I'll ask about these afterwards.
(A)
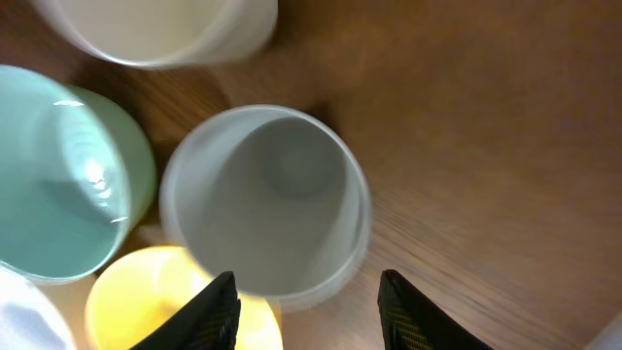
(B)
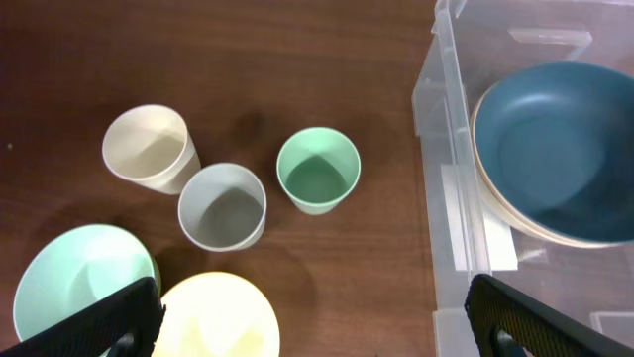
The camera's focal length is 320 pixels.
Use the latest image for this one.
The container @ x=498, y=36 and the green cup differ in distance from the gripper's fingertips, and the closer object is the green cup.
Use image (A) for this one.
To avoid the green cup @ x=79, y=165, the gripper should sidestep right.
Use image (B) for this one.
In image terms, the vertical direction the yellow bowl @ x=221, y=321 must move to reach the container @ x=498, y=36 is up.
